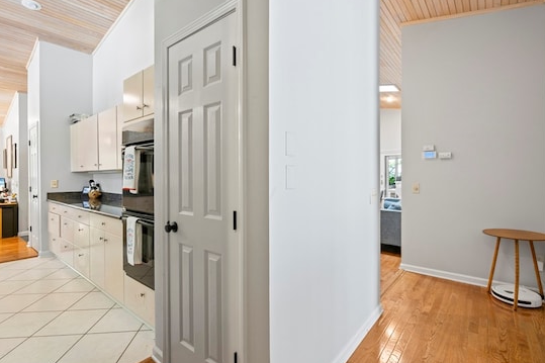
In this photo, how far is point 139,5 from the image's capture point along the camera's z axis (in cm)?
373

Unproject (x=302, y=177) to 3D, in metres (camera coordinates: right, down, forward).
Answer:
(0.16, -0.02, 1.64)

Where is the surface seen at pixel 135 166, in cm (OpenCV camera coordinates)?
(-104, -12, 241)

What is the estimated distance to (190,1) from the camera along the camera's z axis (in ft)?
6.00

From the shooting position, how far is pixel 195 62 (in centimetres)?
180

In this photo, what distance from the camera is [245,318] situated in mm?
1534

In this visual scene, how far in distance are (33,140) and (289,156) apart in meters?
5.18

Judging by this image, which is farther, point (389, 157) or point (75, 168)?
point (389, 157)

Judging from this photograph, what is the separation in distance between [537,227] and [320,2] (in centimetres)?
313

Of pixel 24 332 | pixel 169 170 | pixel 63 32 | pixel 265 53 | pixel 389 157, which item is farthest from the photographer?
pixel 389 157

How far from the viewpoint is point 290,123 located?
1542 millimetres

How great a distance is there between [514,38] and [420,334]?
3.08 metres

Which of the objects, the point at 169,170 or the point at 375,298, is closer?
the point at 169,170

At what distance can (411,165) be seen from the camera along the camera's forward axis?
3842mm

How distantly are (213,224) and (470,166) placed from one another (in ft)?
10.1

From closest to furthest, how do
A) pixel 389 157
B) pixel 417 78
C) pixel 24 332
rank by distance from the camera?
1. pixel 24 332
2. pixel 417 78
3. pixel 389 157

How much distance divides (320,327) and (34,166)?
16.8 feet

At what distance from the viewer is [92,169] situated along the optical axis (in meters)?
4.17

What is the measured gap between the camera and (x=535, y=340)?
237cm

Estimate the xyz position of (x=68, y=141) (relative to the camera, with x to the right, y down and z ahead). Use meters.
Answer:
(-3.16, -0.63, 4.92)

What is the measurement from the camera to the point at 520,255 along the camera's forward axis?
10.7 ft

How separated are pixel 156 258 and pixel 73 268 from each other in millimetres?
2618

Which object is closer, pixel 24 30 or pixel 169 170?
pixel 169 170
